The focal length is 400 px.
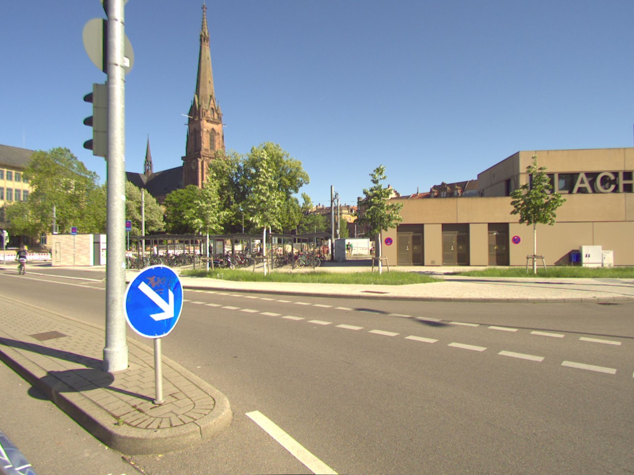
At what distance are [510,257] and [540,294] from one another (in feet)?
52.7

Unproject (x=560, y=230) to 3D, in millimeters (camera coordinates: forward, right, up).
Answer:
(26393, 15901, 453)

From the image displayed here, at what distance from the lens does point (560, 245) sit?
26399mm

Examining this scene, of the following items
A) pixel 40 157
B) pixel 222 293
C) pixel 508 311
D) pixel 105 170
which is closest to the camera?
pixel 105 170

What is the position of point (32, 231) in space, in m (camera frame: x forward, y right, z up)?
(71.96, -53.03, 1.02)

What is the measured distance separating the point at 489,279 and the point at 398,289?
22.0 feet

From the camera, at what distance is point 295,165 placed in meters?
70.7

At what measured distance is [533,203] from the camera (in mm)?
19292

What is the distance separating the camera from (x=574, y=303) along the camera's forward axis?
416 inches

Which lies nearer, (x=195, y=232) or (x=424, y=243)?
(x=195, y=232)

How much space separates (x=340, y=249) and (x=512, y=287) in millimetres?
22311

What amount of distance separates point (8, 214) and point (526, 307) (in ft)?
284

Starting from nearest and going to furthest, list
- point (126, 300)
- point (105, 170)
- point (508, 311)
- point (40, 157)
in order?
point (105, 170)
point (508, 311)
point (126, 300)
point (40, 157)

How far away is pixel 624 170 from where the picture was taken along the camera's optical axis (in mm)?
26232

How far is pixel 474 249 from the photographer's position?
26.9 meters

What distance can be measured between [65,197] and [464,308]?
82896 millimetres

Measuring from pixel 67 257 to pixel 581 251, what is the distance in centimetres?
4002

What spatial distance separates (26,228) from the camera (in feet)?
234

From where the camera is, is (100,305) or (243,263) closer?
(100,305)

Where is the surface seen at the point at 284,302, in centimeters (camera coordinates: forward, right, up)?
(1084, -89, -172)

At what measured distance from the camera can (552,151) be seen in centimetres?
2657

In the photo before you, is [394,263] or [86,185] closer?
[394,263]

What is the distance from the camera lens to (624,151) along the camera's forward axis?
26.2 metres
